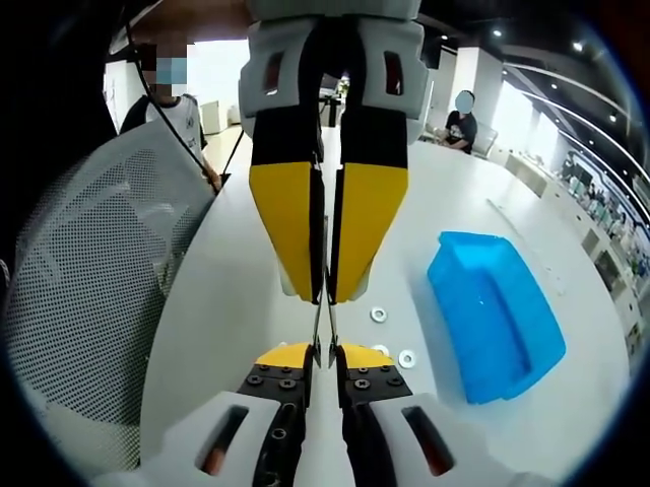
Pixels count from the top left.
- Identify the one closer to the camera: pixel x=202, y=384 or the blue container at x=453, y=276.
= pixel x=202, y=384
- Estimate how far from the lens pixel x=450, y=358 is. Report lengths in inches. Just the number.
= 5.8
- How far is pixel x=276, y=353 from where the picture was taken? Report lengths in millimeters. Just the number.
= 89
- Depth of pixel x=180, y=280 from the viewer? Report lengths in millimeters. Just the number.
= 181
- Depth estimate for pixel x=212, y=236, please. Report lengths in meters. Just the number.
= 0.233
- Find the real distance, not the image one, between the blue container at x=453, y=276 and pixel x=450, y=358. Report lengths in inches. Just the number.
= 3.0
